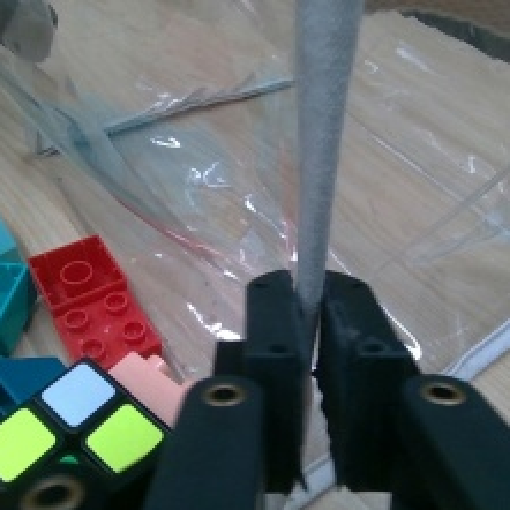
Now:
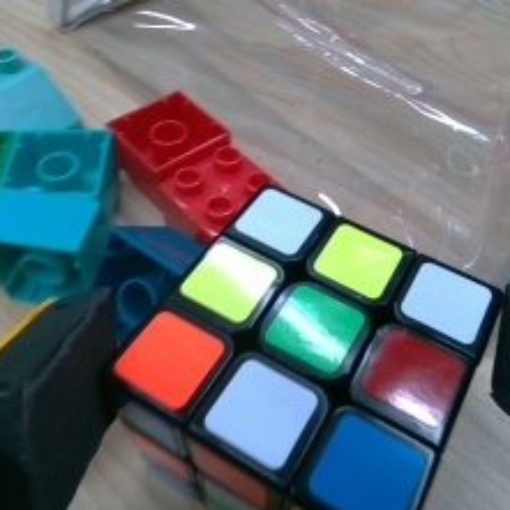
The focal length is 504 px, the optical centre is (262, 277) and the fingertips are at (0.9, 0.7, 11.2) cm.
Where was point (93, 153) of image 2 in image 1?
[8, 284]
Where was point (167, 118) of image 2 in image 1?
[79, 259]
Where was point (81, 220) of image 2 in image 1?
out of view
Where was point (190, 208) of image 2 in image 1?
[70, 345]
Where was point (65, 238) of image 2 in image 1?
out of view
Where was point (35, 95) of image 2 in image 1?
out of view
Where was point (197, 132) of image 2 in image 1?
[99, 275]
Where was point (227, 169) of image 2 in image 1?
[113, 313]
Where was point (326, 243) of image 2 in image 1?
[106, 419]
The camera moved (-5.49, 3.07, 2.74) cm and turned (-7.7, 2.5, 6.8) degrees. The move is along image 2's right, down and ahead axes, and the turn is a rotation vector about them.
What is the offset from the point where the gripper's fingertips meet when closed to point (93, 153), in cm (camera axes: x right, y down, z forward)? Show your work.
In image 1: (8, 284)
Lens distortion: small
Corrected for the turn = (8, 284) rotated by (7.7, -2.5, -6.8) degrees = (-22, 248)
Parallax in x = -22 − 93 = -115 px
Pixels from centre = -22 − 262 = -284 px
Depth = (focal length × move right − pixels from centre × move ahead) / parallax = (504 × (-5.49) − (-284) × 2.74) / (-115) = (-2766.96 − (-778.16)) / (-115) = -1988.8 / (-115) = 17.3 cm
Right of the camera = (x − centre x) × depth / focal length = (93 − 262) × 17.3 / 504 = -5.8 cm
Down from the camera = (y − centre y) × depth / focal length = (153 − 277) × 17.3 / 504 = -4.3 cm
Offset = (right, down, depth) − fingertips = (-5.8, -4.3, 17.3) − (0.9, 0.7, 11.2) = (-6.7, -5.0, 6.1) cm
Would the fingertips close on that exact spot? no
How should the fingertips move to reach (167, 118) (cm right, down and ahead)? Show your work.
In image 1: (79, 259)
Lens distortion: small
Corrected for the turn = (79, 259) rotated by (7.7, -2.5, -6.8) degrees = (47, 214)
Parallax in x = 47 − 167 = -120 px
Pixels from centre = 47 − 262 = -215 px
Depth = (focal length × move right − pixels from centre × move ahead) / parallax = (504 × (-5.49) − (-215) × 2.74) / (-120) = (-2766.96 − (-589.1)) / (-120) = -2177.86 / (-120) = 18.1 cm
Right of the camera = (x − centre x) × depth / focal length = (167 − 262) × 18.1 / 504 = -3.4 cm
Down from the camera = (y − centre y) × depth / focal length = (118 − 277) × 18.1 / 504 = -5.7 cm
Offset = (right, down, depth) − fingertips = (-3.4, -5.7, 18.1) − (0.9, 0.7, 11.2) = (-4.3, -6.4, 6.9) cm
Would the fingertips close on that exact spot? no
